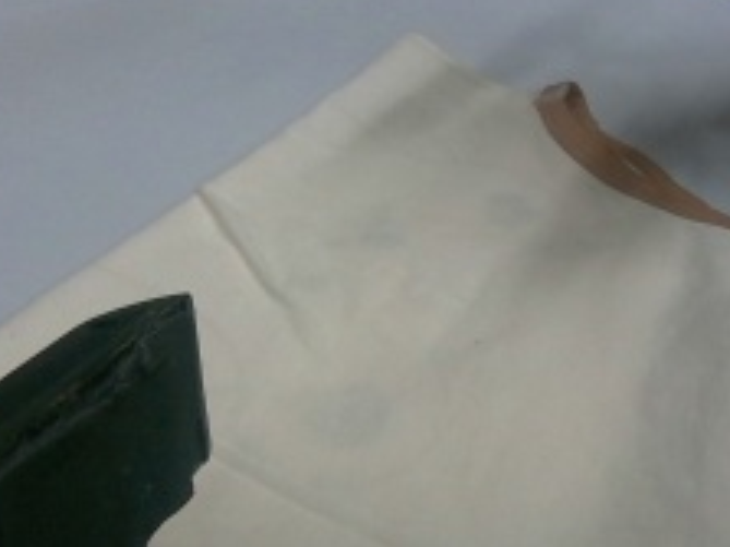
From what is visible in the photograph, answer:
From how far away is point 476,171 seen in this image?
284 millimetres

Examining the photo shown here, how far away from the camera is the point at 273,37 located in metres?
0.38

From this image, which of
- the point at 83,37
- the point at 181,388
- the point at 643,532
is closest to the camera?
the point at 181,388

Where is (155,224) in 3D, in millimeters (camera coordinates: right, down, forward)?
(-69, -16, 259)

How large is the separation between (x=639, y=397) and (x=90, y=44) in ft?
0.99

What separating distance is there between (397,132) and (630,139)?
0.351ft

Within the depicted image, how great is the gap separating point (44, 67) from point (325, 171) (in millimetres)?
147

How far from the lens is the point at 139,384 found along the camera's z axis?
75mm

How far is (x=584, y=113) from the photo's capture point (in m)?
0.31

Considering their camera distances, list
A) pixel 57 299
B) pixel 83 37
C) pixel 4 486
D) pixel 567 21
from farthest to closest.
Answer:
pixel 567 21, pixel 83 37, pixel 57 299, pixel 4 486

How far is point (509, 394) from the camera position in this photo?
7.90 inches

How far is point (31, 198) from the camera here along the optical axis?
27.1cm

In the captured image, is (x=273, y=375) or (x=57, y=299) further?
(x=57, y=299)

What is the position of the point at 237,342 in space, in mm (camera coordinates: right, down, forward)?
(-36, 20, 217)

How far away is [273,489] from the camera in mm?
180

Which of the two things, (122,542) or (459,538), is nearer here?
(122,542)

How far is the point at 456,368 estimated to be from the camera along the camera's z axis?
0.21 meters

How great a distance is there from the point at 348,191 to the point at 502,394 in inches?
4.24

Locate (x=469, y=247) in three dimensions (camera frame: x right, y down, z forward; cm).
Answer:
(3.8, -0.9, 24.9)

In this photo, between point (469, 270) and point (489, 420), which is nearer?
point (489, 420)

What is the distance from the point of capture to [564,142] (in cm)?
30.0

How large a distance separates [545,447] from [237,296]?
0.349 feet

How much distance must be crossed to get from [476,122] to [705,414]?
16.9cm
